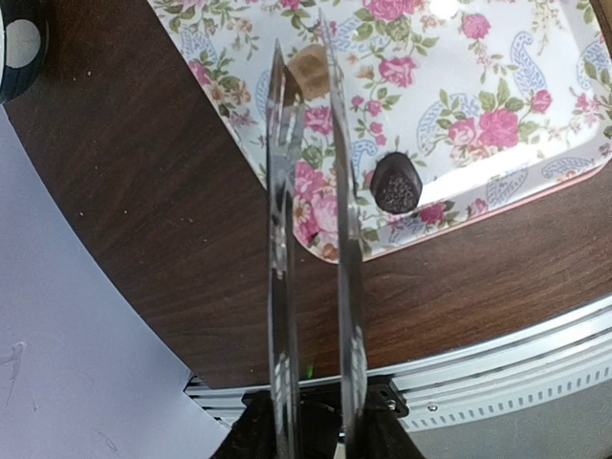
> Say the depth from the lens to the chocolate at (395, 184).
16.9 cm.
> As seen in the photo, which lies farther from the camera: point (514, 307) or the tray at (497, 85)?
Point (514, 307).
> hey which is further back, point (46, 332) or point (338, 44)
Point (46, 332).
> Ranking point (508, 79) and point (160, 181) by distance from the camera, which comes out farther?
Point (160, 181).
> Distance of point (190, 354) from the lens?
36.0 cm.
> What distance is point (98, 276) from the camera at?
34.0 cm.
